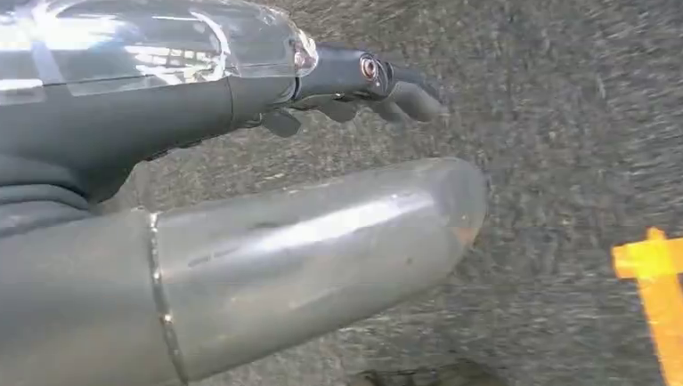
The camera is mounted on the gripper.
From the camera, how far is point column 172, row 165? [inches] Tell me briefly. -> From the viewpoint of this photo, point column 172, row 165 is 34.3 inches away.
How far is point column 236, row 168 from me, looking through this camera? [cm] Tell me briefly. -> Point column 236, row 168 sits 78.8 centimeters from the camera.
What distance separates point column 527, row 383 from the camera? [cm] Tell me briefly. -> The estimated depth of point column 527, row 383 from the camera is 50.0 centimeters.
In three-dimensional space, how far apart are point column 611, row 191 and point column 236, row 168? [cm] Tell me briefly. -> The distance of point column 611, row 191 from point column 236, row 168 is about 64.9 centimeters.
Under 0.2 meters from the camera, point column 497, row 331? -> No.
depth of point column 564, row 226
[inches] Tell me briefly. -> The distance between the lens and point column 564, row 226 is 20.1 inches.
